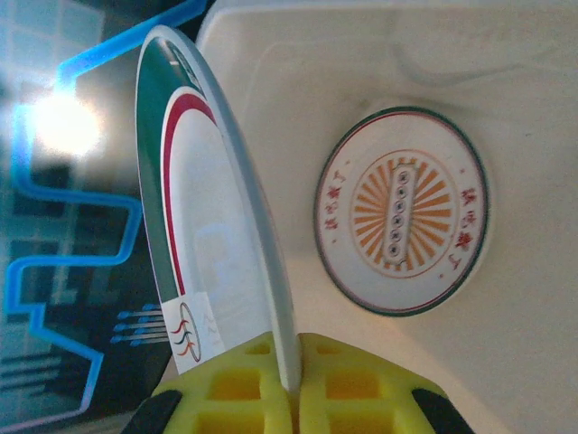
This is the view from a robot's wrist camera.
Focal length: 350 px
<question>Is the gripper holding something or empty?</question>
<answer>The gripper is holding a plate between its fingers.</answer>
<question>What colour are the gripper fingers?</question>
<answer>The gripper fingers are yellow.</answer>
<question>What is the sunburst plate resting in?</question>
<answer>It is resting in a white, bin-like container.</answer>
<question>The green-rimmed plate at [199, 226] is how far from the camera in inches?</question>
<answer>Around 6.7 inches.</answer>
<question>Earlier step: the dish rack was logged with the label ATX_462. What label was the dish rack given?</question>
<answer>ATX_462</answer>
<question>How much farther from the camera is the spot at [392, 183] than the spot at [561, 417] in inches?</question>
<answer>Around 3.9 inches.</answer>
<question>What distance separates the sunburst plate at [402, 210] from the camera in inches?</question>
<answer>Around 12.2 inches.</answer>
